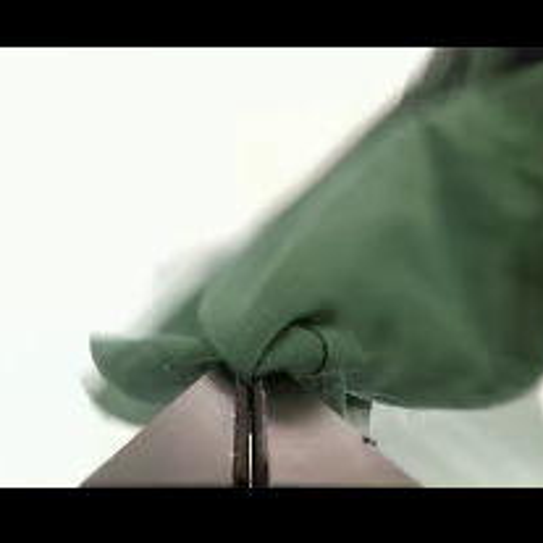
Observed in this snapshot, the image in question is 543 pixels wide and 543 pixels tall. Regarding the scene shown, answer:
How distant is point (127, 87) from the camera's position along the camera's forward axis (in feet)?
1.52

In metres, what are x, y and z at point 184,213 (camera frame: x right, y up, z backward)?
(-0.064, 0.043, -0.464)

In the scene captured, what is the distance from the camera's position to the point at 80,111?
45.2cm

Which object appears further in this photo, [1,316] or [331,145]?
[331,145]

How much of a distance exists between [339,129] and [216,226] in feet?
0.43

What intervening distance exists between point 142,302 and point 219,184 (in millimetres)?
106

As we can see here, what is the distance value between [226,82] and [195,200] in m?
0.10

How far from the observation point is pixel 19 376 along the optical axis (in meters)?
0.42

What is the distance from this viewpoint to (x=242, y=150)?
19.03 inches

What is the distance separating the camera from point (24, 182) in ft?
1.43

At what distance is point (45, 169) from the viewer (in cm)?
44.0

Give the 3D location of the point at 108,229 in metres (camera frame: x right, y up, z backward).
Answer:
(-0.116, 0.030, -0.447)

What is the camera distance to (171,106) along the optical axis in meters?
0.47

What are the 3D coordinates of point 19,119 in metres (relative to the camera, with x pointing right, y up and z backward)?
(-0.176, 0.107, -0.439)

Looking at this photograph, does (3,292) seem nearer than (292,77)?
Yes

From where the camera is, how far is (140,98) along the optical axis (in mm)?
466

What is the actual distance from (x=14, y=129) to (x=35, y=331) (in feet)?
0.47

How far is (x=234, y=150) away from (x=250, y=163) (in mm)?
16

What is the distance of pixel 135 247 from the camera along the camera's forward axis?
0.45 m

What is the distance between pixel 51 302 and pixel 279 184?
7.47 inches

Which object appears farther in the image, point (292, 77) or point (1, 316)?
point (292, 77)
